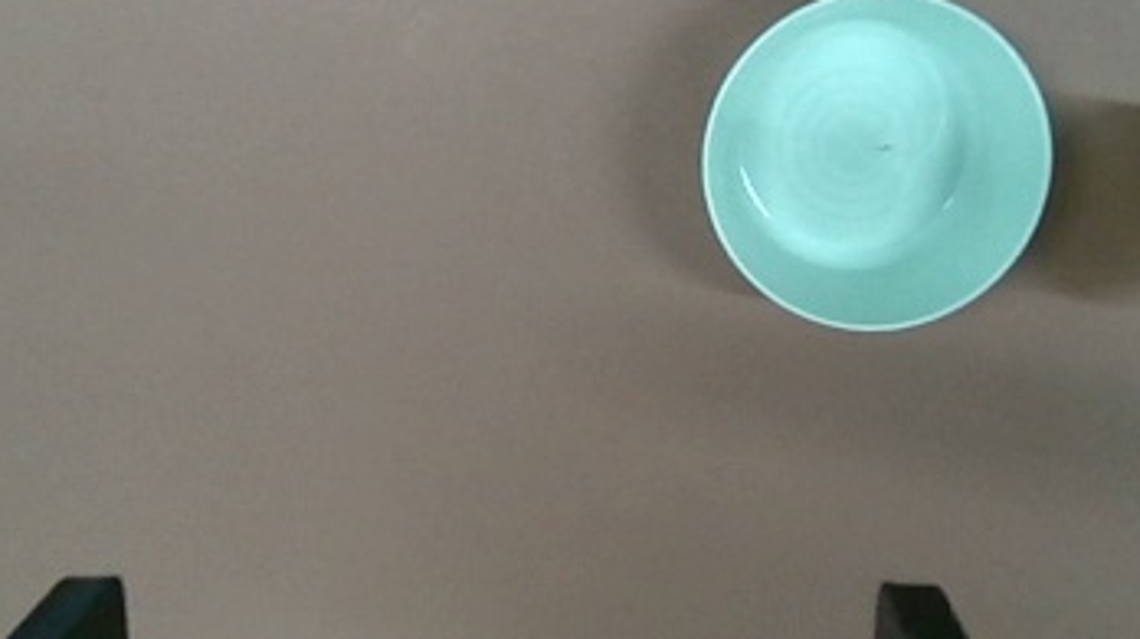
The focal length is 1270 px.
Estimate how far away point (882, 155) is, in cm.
48.1
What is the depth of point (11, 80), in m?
0.49
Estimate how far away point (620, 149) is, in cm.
48.4
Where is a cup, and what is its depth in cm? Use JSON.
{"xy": [879, 132], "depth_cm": 47.9}
